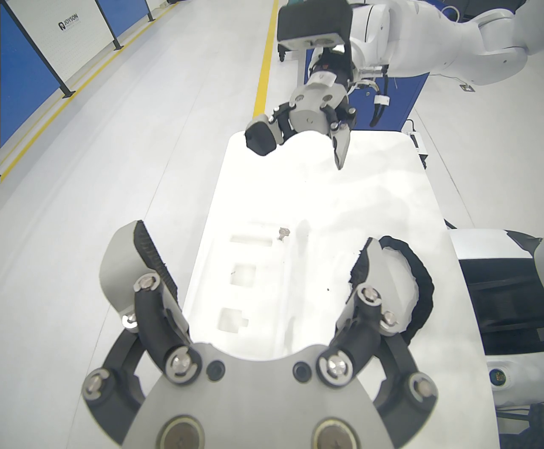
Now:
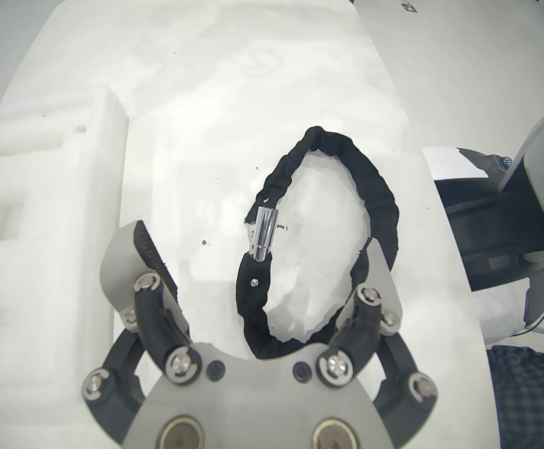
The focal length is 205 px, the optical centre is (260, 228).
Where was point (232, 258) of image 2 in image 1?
[343, 300]
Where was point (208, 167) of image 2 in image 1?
[328, 251]
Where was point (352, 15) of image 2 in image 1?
[411, 151]
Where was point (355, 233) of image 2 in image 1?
[409, 296]
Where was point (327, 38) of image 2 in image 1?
[393, 172]
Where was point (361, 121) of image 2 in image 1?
[415, 229]
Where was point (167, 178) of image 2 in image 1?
[308, 254]
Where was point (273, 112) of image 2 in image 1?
[361, 221]
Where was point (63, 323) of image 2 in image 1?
[278, 317]
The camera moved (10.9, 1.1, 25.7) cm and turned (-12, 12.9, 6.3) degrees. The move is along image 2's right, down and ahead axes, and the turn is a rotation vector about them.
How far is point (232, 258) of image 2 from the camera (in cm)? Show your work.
Same point in image 1: (343, 300)
Lens distortion: small
Corrected for the turn = (343, 300) rotated by (12, -12.9, -6.3) degrees = (295, 245)
Disparity in x = 295 - 232 = 63 px
Pixels from centre = 295 - 260 = 35 px
Depth = (focal length · move right - pixels from centre · move ahead) / disparity = (205 · 10.9 - 35 · 25.7) / 63 = (2234.5 - 899.5) / 63 = 1335 / 63 = 21.2 cm
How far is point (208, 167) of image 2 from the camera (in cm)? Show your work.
Same point in image 1: (328, 251)
Lens distortion: small
Corrected for the turn = (328, 251) rotated by (12, -12.9, -6.3) degrees = (279, 203)
Disparity in x = 279 - 208 = 71 px
Pixels from centre = 279 - 260 = 19 px
Depth = (focal length · move right - pixels from centre · move ahead) / disparity = (205 · 10.9 - 19 · 25.7) / 71 = (2234.5 - 488.3) / 71 = 1746.2 / 71 = 24.6 cm
